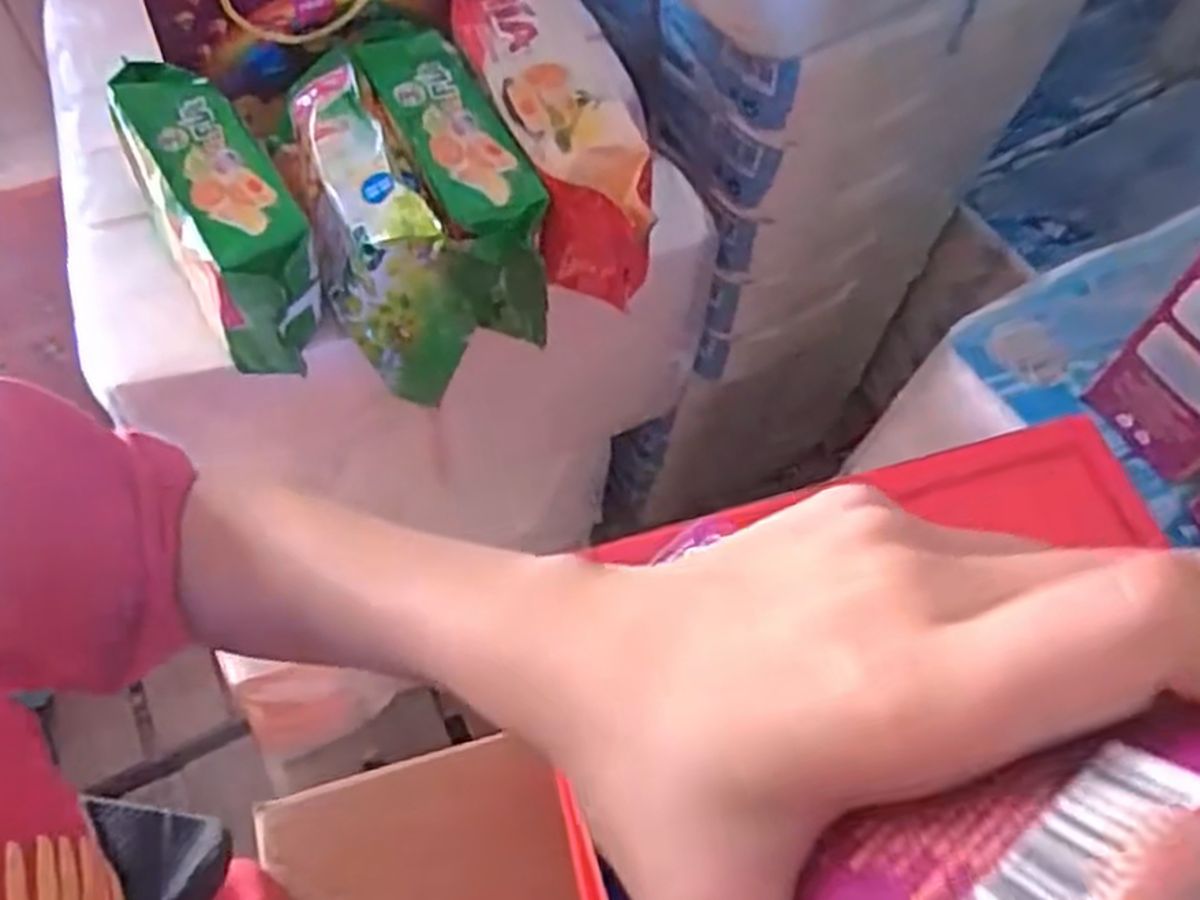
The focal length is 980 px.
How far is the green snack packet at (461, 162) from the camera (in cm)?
72.0
